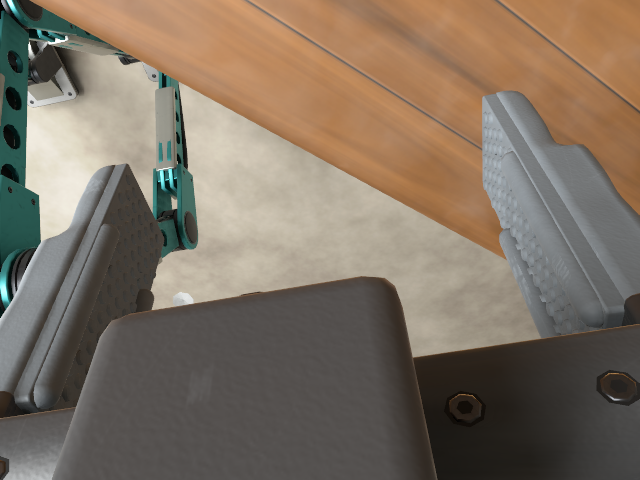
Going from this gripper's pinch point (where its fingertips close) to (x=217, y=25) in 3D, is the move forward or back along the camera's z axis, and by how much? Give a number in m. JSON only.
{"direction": "forward", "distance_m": 0.182}

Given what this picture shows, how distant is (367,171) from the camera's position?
1.350 feet

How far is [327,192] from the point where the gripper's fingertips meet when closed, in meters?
1.265

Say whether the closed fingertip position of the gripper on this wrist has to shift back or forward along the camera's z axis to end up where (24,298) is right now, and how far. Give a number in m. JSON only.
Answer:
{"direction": "back", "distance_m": 0.042}

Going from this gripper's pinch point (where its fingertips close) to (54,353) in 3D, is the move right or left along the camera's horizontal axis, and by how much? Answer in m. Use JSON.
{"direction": "left", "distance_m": 0.046}

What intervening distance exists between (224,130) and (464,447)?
1.283 meters

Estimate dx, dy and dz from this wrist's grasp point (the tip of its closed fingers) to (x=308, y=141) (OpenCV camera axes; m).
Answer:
(-0.005, -0.050, 0.237)

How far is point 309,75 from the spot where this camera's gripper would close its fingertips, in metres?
0.222

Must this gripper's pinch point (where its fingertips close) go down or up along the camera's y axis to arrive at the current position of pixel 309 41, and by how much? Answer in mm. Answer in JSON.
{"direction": "up", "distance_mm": 103}

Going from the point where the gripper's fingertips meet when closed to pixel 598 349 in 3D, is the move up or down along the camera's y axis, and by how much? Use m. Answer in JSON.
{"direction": "down", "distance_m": 0.032}

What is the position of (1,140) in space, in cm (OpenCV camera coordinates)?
(-35.1, -11.0, 62.2)

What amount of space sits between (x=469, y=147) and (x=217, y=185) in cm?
106.0

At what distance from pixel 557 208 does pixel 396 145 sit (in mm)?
297

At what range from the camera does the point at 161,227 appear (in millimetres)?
854

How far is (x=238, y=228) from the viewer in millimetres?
1487

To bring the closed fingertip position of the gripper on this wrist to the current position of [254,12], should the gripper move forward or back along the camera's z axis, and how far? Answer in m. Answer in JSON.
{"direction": "forward", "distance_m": 0.177}

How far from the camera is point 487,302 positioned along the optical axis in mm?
1702

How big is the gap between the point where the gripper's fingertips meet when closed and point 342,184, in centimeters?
125.2

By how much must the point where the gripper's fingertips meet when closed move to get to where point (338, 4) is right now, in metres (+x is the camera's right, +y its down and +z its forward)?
(0.014, -0.120, 0.175)

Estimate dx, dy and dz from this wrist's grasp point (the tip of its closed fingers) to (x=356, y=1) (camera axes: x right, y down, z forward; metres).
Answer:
(0.024, -0.122, 0.175)
